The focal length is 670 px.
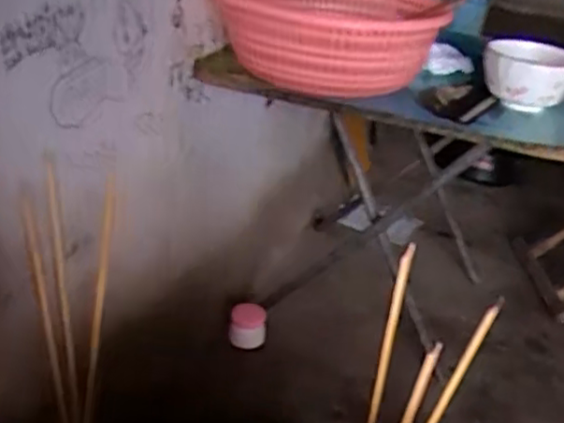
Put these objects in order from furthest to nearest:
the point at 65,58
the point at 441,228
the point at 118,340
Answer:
1. the point at 441,228
2. the point at 118,340
3. the point at 65,58

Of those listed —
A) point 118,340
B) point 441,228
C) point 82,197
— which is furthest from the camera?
point 441,228

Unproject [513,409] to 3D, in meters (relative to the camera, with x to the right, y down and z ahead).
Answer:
(0.384, 0.329, 1.104)

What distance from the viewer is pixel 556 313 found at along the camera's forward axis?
1322mm

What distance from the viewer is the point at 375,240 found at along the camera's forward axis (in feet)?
3.544

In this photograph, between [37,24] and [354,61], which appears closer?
[37,24]

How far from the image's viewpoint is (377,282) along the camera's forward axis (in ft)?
3.642

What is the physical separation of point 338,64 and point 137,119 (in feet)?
0.895

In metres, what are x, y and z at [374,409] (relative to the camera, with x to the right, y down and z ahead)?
(0.089, 0.190, 0.643)

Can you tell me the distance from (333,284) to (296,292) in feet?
0.204

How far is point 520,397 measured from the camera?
3.698ft

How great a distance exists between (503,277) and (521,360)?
27.5 cm

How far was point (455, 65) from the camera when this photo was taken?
3.795ft

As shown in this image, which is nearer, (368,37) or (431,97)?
(368,37)

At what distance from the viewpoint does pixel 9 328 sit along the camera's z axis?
77.4 cm

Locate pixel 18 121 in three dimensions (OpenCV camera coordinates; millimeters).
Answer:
(-265, -91, 693)

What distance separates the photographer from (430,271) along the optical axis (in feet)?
4.950

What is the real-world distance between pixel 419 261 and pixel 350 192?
1.034ft

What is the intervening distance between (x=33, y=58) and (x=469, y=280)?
106.8 centimetres

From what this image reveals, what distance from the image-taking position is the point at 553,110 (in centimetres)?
100.0

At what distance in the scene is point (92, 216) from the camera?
84.2 centimetres

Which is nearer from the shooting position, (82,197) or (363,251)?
(82,197)

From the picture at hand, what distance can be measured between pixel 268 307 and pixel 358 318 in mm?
162
